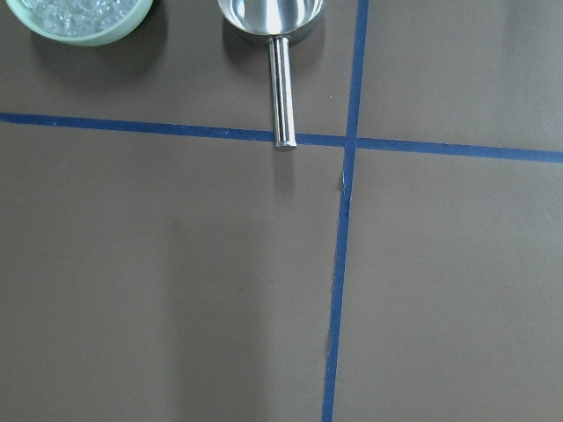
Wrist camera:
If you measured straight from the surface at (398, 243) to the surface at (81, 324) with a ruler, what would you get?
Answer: 31.5 cm
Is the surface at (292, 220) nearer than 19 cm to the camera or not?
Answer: no
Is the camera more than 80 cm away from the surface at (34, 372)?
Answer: no
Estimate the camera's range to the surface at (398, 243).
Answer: The camera is 38.1 cm from the surface at (398, 243).
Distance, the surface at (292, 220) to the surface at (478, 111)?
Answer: Looks like 20.0 cm.
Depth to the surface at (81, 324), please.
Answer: It's roughly 39.5 cm from the lens.
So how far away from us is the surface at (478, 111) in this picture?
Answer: The depth is 37.8 cm.
